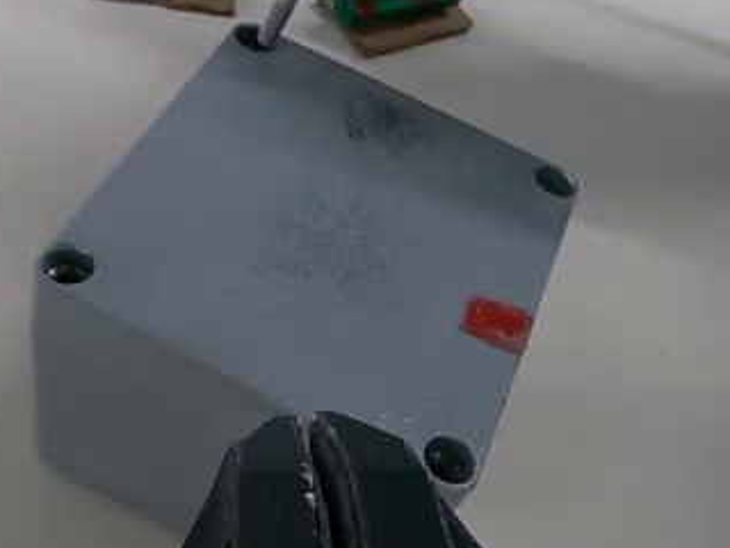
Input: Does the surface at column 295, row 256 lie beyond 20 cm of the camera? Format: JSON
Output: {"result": false}
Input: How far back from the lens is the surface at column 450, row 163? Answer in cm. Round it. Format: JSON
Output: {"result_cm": 17}
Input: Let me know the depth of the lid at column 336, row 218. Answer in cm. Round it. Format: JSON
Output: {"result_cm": 15}
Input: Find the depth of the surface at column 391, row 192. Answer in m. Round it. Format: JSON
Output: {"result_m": 0.16}
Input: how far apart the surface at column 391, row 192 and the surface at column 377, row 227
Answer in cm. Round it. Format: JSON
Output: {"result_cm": 1}
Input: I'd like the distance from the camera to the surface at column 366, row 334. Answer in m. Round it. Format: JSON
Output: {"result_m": 0.14}
